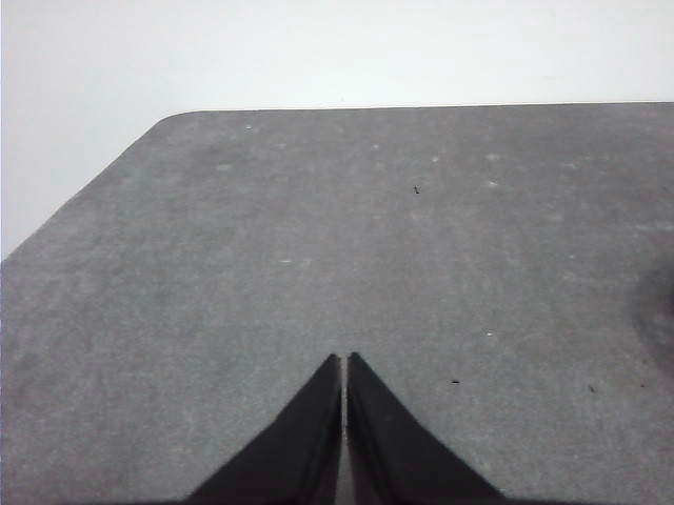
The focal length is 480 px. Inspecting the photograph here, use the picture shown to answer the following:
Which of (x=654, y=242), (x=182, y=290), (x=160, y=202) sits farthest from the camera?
(x=160, y=202)

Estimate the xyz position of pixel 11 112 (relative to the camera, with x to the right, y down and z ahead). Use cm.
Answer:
(-49.0, -20.8, 70.3)

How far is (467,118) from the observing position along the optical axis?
64.8 cm

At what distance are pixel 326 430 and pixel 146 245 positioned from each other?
346 mm

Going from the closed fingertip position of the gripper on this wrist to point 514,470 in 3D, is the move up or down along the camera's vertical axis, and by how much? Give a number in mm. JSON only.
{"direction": "down", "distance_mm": 71}

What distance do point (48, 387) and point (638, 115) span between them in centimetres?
71.9

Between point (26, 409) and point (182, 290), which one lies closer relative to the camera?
point (26, 409)

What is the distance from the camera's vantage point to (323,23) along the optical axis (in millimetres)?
638

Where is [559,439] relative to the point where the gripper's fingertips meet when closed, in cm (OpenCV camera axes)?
(10.4, 6.2, 11.2)

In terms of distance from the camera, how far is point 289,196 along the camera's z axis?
465mm

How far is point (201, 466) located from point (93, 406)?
0.077m

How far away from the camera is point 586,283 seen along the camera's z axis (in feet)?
1.111

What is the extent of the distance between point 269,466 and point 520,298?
285 mm

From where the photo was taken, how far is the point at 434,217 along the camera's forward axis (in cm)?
42.3

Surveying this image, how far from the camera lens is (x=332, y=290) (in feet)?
1.112

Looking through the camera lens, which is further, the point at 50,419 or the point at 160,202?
the point at 160,202

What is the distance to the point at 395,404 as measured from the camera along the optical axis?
9.4cm

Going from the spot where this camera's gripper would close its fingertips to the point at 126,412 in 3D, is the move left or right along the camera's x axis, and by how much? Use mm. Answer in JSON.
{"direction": "left", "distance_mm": 117}

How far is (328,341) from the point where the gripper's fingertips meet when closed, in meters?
0.175

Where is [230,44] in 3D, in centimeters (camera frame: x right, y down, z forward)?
(-15.6, -28.5, 65.5)

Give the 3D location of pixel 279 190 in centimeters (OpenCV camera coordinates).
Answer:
(-6.5, -6.2, 47.4)

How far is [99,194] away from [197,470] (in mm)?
348

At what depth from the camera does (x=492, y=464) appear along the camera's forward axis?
0.225 m

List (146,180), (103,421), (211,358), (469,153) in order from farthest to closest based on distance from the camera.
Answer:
(469,153), (146,180), (211,358), (103,421)

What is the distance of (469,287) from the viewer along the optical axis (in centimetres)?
33.7

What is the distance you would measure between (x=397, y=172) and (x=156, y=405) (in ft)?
1.112

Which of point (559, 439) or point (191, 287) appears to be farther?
point (191, 287)
